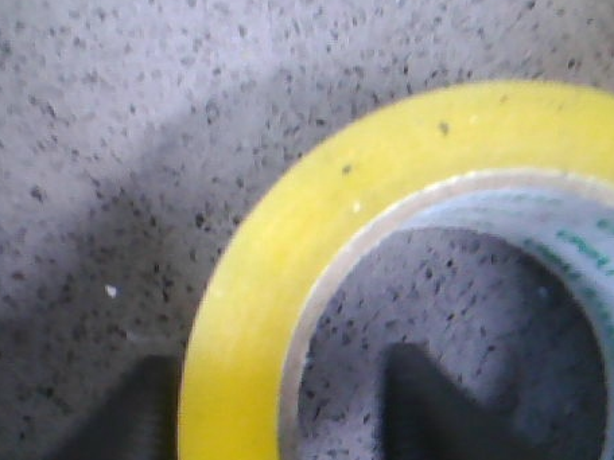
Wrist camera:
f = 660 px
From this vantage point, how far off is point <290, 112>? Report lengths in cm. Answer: ~14.9 cm
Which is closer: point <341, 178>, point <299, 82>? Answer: point <341, 178>
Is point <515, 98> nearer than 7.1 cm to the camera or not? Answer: no
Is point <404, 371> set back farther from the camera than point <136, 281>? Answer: no
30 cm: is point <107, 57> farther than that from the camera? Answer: no
